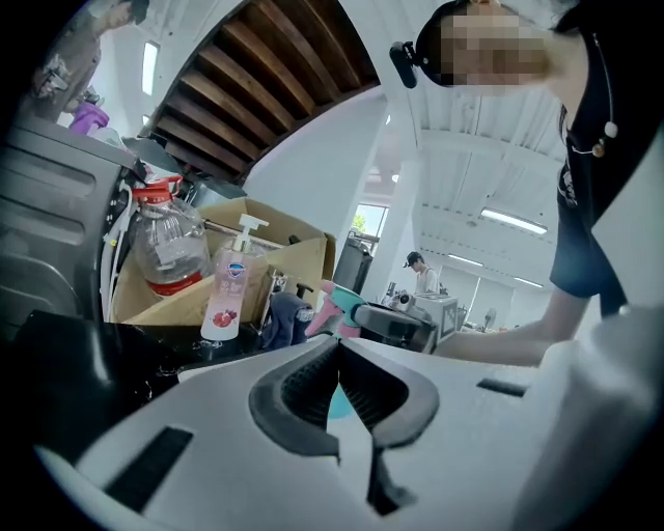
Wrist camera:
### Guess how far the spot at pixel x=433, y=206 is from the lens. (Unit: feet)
10

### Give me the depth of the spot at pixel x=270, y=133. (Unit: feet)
4

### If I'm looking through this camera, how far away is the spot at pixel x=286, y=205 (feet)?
4

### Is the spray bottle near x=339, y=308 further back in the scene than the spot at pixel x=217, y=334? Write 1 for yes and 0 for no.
0

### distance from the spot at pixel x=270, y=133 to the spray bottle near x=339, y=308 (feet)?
7

